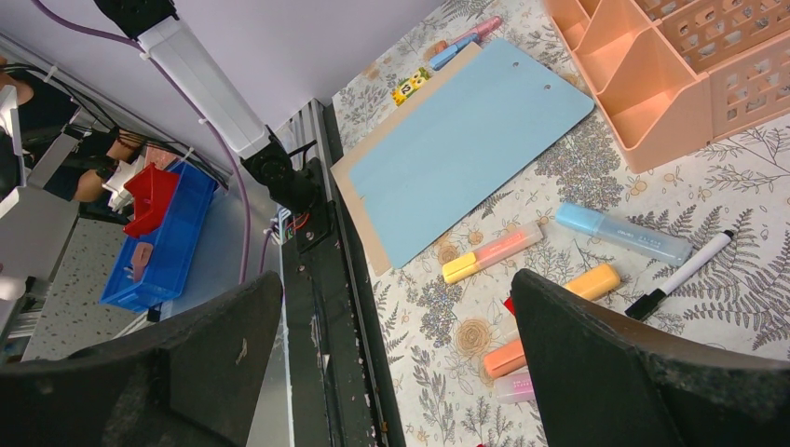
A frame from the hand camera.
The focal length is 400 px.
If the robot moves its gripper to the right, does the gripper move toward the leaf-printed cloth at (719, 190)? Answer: Yes.
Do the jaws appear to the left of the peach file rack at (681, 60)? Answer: Yes.
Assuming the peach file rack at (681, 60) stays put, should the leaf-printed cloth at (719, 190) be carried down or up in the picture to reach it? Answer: Up.
